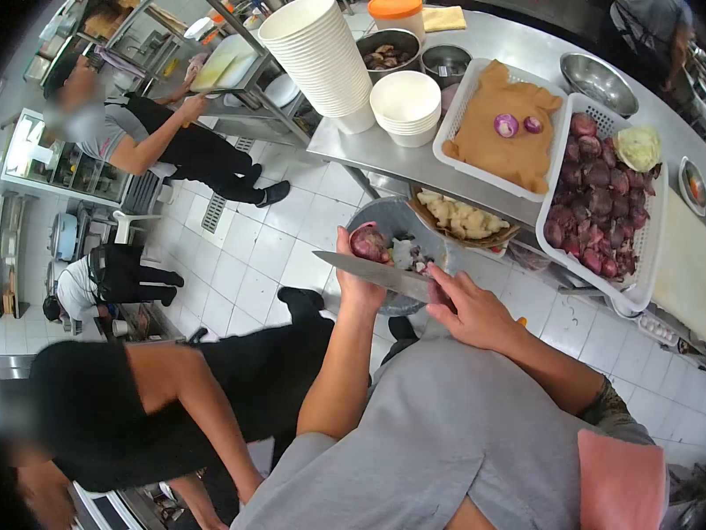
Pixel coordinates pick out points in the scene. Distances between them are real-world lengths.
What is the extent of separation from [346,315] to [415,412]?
177 millimetres

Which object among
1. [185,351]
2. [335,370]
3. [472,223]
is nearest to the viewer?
[335,370]

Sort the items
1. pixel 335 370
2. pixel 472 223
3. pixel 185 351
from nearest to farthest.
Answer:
pixel 335 370 → pixel 185 351 → pixel 472 223

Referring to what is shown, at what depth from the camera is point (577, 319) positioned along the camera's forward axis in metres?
1.163

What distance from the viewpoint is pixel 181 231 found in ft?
7.157

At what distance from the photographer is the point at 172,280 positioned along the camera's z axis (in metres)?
2.175

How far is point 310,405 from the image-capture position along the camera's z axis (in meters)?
0.371

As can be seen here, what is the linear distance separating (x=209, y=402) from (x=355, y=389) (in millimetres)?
258

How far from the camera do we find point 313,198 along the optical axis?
1695 millimetres

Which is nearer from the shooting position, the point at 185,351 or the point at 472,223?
the point at 185,351

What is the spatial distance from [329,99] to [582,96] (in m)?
0.568

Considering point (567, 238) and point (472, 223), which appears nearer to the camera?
point (567, 238)

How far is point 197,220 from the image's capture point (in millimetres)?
2083

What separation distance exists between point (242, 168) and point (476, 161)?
1672 mm

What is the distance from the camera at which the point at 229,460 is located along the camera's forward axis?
1.210 ft

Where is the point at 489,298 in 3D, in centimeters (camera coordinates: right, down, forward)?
(20.0, 5.0, 36.4)

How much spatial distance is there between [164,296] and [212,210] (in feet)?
3.347

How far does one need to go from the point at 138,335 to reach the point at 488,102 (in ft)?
8.780

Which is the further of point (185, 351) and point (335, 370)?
point (185, 351)

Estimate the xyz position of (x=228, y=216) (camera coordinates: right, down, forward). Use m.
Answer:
(-0.986, -0.384, 1.972)

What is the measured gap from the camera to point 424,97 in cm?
46.3

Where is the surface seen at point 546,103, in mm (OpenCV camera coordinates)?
(431, -373, 417)

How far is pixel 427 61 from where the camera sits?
0.515 m
